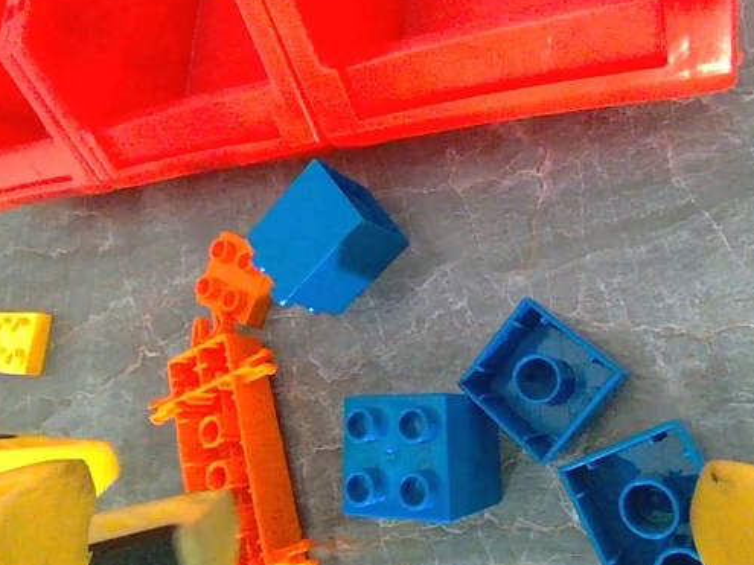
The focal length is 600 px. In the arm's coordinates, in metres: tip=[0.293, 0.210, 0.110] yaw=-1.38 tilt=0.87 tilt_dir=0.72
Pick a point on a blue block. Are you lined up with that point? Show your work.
Blue block: at (536, 378)
Where the gripper would land, going straight down: (538, 466)
Offset right in the image: about -0.002 m
Offset up in the image: about 0.023 m
Image right, in the arm's axes = (cos(yaw), sin(yaw)) = (cos(-1.38), sin(-1.38)) = (0.190, -0.982)
Image up, in the arm's axes = (-sin(yaw), cos(yaw)) = (0.982, 0.190)
Move = offset right * image right + offset up * image up = -0.002 * (0.190, -0.982) + 0.023 * (0.982, 0.190) = (0.022, 0.006) m
New position = tip + move = (0.293, 0.210) + (0.022, 0.006) = (0.315, 0.216) m
Distance to move = sqrt(0.022^2 + 0.006^2) = 0.023 m
Lined up (within 0.02 m)? 0.023 >= 0.02, so no
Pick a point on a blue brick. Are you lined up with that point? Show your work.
Blue brick: at (422, 460)
Where the gripper would land, going straight down: (538, 466)
Offset right in the image: about -0.025 m
Offset up in the image: about 0.002 m
Image right, in the arm's axes = (cos(yaw), sin(yaw)) = (cos(-1.38), sin(-1.38)) = (0.190, -0.982)
Image up, in the arm's axes = (-sin(yaw), cos(yaw)) = (0.982, 0.190)
Move = offset right * image right + offset up * image up = -0.025 * (0.190, -0.982) + 0.002 * (0.982, 0.190) = (-0.003, 0.025) m
New position = tip + move = (0.293, 0.210) + (-0.003, 0.025) = (0.290, 0.235) m
Distance to move = sqrt((-0.003)^2 + 0.025^2) = 0.025 m
Lined up (within 0.02 m)? 0.025 >= 0.02, so no
